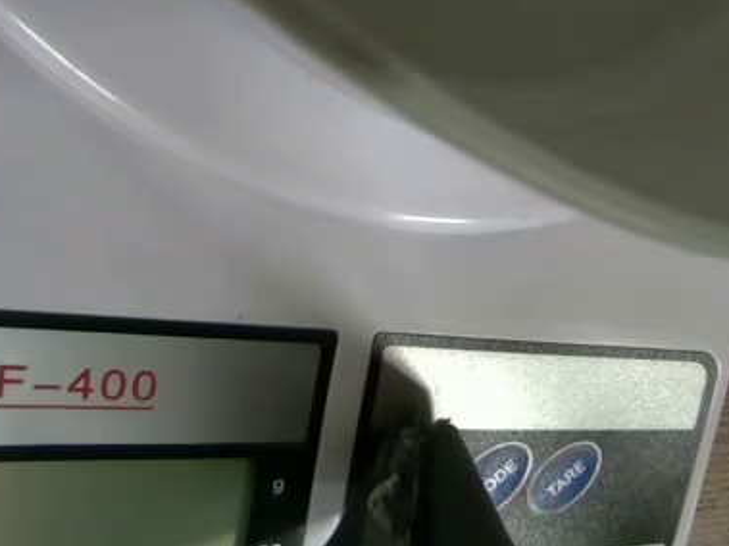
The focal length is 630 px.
If a card slides sideways across the lens and the TARE button at 566,470 is still visible after the grey display is hidden, which side did the card come from, right or left?
Answer: left
Seen from the camera, does reaching the TARE button at 566,470 from its right put the hand between the grey display and the TARE button at 566,470?
Answer: no
